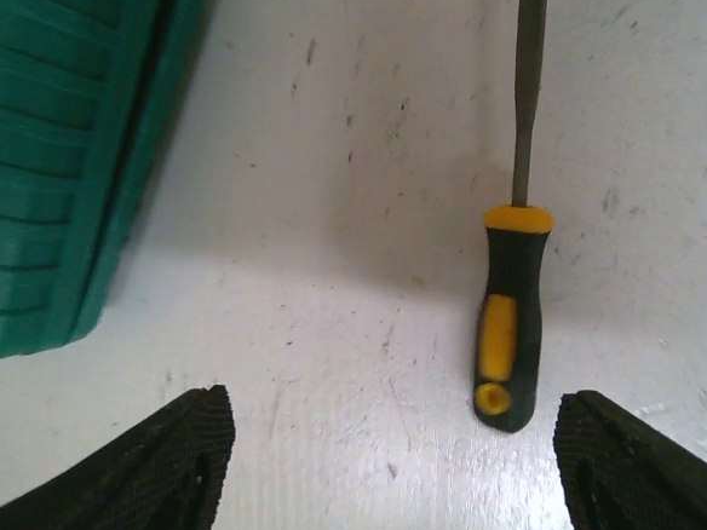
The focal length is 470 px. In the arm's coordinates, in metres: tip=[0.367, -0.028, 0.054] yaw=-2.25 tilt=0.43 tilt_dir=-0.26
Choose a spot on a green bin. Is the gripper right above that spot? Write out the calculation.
Green bin: pixel (74, 150)
Where the gripper would land: (429, 353)
Error right in the picture: about -0.088 m
Error up in the picture: about 0.059 m
Picture right, in the arm's axes = (cos(yaw), sin(yaw)) = (cos(-2.25), sin(-2.25)) = (-0.628, -0.778)
Picture up, in the arm's axes = (-sin(yaw), cos(yaw)) = (0.778, -0.628)
Move = error right * picture right + error up * picture up = -0.088 * (-0.628, -0.778) + 0.059 * (0.778, -0.628) = (0.101, 0.031) m
Goal = tip + move = (0.367, -0.028) + (0.101, 0.031) = (0.468, 0.003) m
Distance to move = sqrt(0.101^2 + 0.031^2) = 0.106 m
Lined up (within 0.02 m)? 0.106 >= 0.02, so no
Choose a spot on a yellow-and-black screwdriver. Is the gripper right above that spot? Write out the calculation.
Yellow-and-black screwdriver: pixel (509, 318)
Where the gripper would land: (429, 353)
Error right in the picture: about 0.024 m
Error up in the picture: about 0.014 m
Picture right, in the arm's axes = (cos(yaw), sin(yaw)) = (cos(-2.25), sin(-2.25)) = (-0.628, -0.778)
Picture up, in the arm's axes = (-sin(yaw), cos(yaw)) = (0.778, -0.628)
Move = error right * picture right + error up * picture up = 0.024 * (-0.628, -0.778) + 0.014 * (0.778, -0.628) = (-0.004, -0.027) m
Goal = tip + move = (0.367, -0.028) + (-0.004, -0.027) = (0.363, -0.055) m
Distance to move = sqrt((-0.004)^2 + (-0.027)^2) = 0.027 m
Lined up (within 0.02 m)? 0.027 >= 0.02, so no
